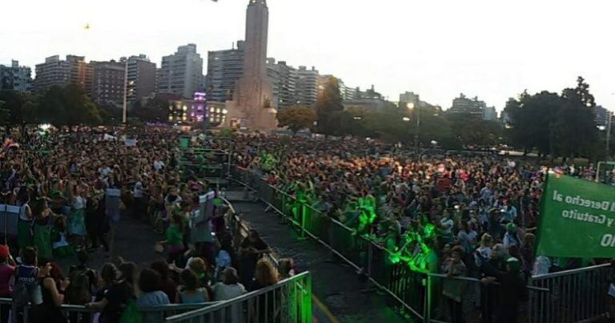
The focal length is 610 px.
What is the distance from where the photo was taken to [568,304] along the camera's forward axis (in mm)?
8703

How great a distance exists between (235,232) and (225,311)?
23.6 feet

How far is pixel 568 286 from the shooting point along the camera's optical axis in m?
8.73

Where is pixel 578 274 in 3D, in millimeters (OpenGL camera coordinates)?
(3982, -1659, -8945)

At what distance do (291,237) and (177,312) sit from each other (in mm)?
10770

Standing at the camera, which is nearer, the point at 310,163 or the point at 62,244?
the point at 62,244

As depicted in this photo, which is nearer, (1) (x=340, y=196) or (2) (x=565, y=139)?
(1) (x=340, y=196)

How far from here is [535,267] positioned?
31.6 feet

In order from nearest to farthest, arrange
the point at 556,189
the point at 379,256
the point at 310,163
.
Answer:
the point at 556,189 → the point at 379,256 → the point at 310,163

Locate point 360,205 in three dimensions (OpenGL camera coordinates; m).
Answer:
(1.26, -1.04, -14.38)

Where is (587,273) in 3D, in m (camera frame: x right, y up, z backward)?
(4.18, -1.68, -9.10)

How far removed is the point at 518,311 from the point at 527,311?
172mm

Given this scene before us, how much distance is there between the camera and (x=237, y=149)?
4062 centimetres

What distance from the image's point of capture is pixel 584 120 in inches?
2751

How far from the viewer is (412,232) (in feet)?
35.1

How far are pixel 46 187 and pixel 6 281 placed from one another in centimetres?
821

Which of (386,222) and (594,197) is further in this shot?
(386,222)

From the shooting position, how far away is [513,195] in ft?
69.7

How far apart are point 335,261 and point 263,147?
117ft

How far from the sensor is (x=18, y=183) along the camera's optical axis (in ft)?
52.5

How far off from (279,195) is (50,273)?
1323cm

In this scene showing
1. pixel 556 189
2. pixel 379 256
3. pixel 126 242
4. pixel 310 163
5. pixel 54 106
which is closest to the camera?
pixel 556 189

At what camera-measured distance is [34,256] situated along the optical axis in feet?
23.0
